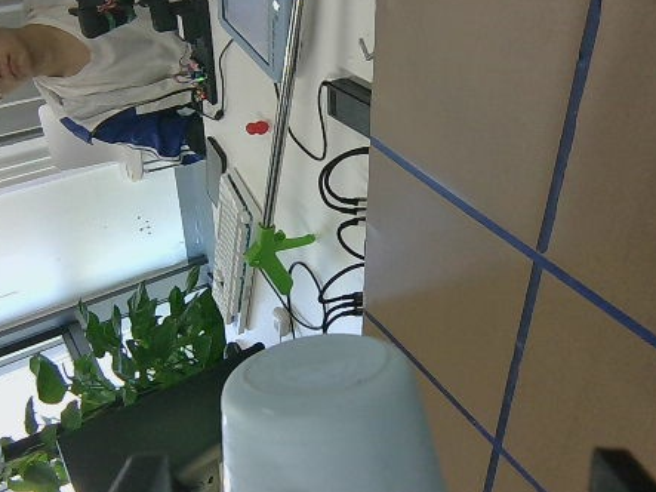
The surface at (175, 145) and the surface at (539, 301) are 51.6 inches apart.
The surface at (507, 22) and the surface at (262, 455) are 16.4 inches apart.
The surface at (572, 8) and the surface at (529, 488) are 18.0 inches apart.
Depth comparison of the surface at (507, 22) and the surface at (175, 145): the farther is the surface at (175, 145).
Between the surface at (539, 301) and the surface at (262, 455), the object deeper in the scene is the surface at (539, 301).
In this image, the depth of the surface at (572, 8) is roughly 17.8 inches.
